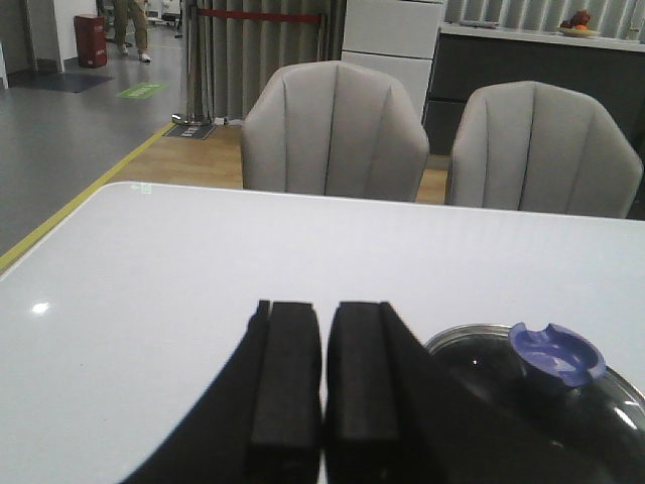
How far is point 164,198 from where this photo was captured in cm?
81.4

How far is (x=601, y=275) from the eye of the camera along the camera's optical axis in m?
0.716

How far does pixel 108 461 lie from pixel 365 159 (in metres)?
0.991

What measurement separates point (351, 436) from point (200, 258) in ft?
1.982

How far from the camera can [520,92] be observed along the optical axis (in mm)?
1262

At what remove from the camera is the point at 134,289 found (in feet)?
1.898

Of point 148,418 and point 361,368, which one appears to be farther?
point 148,418

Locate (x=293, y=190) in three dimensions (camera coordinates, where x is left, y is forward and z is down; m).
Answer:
(0.077, 1.286, -0.077)

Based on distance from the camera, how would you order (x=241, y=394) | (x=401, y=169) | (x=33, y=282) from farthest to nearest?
1. (x=401, y=169)
2. (x=33, y=282)
3. (x=241, y=394)

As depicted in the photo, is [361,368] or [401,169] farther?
[401,169]

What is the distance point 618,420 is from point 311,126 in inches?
40.10

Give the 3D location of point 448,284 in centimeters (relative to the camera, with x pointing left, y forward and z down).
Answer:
(-16.7, 65.7, 8.7)

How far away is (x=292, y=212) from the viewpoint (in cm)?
81.7

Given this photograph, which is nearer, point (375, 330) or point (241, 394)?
point (241, 394)

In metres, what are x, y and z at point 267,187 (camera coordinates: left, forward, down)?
(0.139, 1.227, -0.081)

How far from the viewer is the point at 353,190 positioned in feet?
4.250

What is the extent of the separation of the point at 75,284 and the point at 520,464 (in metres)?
0.603

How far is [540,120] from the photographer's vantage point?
4.130ft

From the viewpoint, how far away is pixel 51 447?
1.264 feet

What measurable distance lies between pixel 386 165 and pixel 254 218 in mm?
548

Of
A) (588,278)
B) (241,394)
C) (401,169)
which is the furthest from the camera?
(401,169)

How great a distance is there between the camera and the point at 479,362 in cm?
41.2

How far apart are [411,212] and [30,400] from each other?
2.028ft
